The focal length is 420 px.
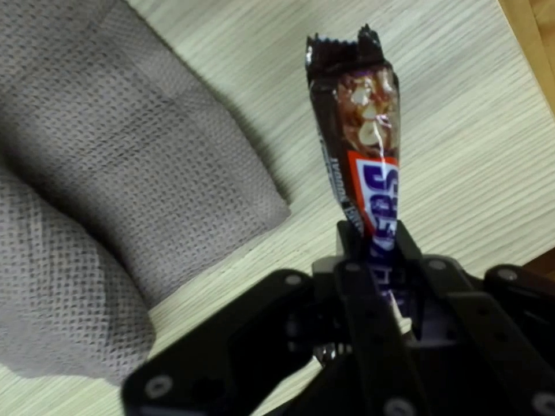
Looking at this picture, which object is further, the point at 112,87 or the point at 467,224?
the point at 467,224

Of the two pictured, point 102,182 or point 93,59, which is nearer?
point 93,59

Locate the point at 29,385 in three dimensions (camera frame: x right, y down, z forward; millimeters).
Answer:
(-198, 142, 347)

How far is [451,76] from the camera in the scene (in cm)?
23.4

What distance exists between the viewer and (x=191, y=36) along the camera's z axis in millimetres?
227

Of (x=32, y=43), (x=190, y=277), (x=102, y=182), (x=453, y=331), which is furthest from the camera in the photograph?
(x=190, y=277)

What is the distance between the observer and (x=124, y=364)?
25.1 centimetres

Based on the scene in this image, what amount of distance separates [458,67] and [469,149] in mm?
50

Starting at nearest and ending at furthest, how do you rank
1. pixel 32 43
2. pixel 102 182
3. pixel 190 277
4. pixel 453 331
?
pixel 453 331 < pixel 32 43 < pixel 102 182 < pixel 190 277

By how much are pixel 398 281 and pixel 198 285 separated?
0.186 m

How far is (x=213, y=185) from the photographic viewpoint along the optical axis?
24.8 cm

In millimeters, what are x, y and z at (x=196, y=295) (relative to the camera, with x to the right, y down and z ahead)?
(-57, 62, 304)

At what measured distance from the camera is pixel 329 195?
26.9cm

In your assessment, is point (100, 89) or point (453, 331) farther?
point (100, 89)

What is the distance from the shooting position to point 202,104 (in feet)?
0.759

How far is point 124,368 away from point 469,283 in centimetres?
21.0

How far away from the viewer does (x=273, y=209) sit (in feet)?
0.840

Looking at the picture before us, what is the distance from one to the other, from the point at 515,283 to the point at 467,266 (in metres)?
0.191

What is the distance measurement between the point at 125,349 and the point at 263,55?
18.4 centimetres

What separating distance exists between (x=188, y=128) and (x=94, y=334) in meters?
0.127

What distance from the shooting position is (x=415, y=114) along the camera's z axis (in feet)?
0.800

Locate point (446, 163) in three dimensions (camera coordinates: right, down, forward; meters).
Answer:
(0.104, -0.027, 0.258)

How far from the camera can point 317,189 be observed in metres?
0.267
